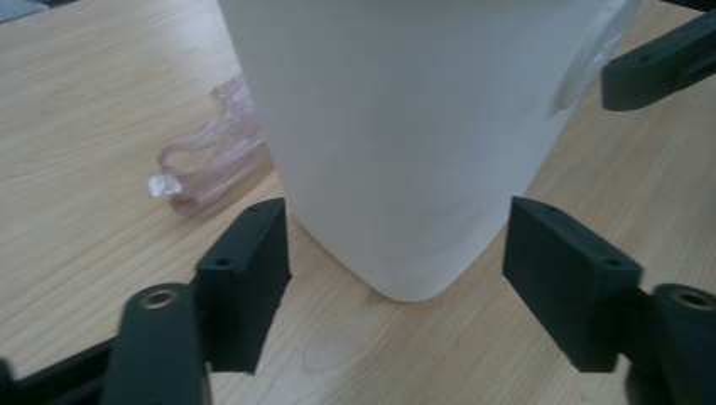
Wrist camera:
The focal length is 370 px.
Give me the range from the camera to pixel (80, 321). Measure in cm. Tell me briefly. I'd say 17.6 cm.
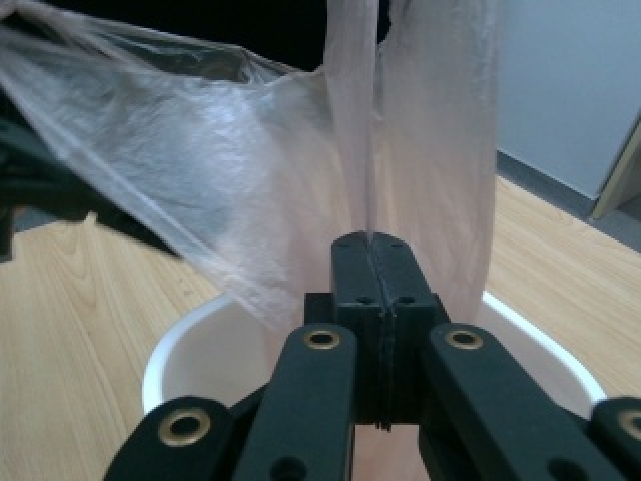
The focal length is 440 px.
Give me the range from the camera to pixel (57, 371). Measure in cm. Tell me briefly. I'd say 31.5 cm.
